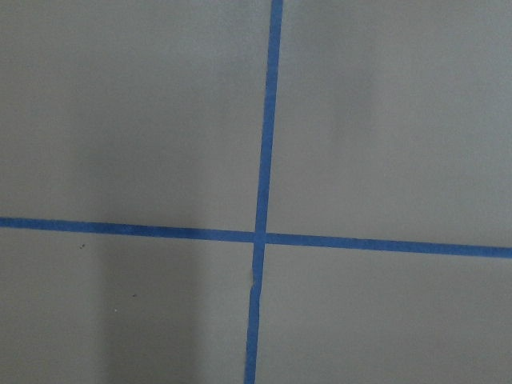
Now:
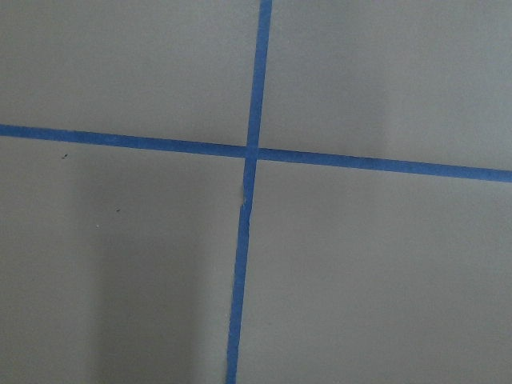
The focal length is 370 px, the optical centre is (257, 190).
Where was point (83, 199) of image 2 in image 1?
[101, 286]
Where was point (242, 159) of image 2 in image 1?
[251, 244]
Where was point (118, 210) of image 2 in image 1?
[134, 296]
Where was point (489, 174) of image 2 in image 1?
[485, 251]
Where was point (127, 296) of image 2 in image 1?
[146, 375]
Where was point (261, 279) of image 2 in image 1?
[271, 356]
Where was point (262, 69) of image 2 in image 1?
[268, 158]
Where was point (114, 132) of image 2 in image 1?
[128, 222]
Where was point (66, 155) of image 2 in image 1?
[84, 245]
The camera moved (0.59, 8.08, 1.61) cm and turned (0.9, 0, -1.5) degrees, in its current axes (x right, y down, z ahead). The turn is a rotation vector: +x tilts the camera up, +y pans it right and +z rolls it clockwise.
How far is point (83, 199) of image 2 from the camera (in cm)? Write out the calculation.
Same point in image 1: (101, 286)
Lens distortion: small
Corrected for the turn = (101, 286) rotated by (-0.9, 0, 1.5) degrees = (98, 288)
Parallax in y = 288 − 199 = 89 px
Pixels from centre = 288 − 190 = 98 px
Depth = (focal length × move down − pixels from centre × move ahead) ÷ parallax = (370 × 8.08 − 98 × 1.61) ÷ 89 = (2989.6 − 157.78) ÷ 89 = 2831.82 ÷ 89 = 31.8 cm
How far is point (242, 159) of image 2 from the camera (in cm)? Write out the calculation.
Same point in image 1: (251, 244)
Lens distortion: small
Corrected for the turn = (251, 244) rotated by (-0.9, 0, 1.5) degrees = (249, 250)
Parallax in y = 250 − 159 = 91 px
Pixels from centre = 250 − 190 = 60 px
Depth = (focal length × move down − pixels from centre × move ahead) ÷ parallax = (370 × 8.08 − 60 × 1.61) ÷ 91 = (2989.6 − 96.6) ÷ 91 = 2893 ÷ 91 = 31.8 cm
